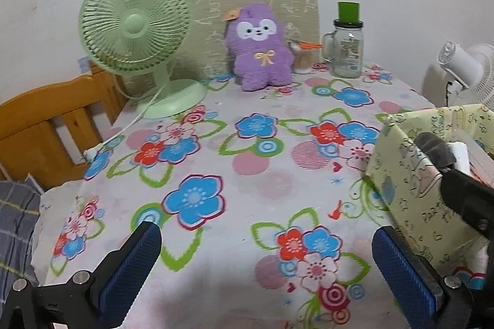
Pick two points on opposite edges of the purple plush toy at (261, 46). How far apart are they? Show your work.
Physical size ≈ 12.2 cm
Endpoints: (232, 54), (284, 40)
Size in pixels = √((284 - 232)² + (54 - 40)²) = 54 px
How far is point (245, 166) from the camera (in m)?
0.36
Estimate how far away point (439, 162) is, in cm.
21.9
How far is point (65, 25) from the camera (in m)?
0.47
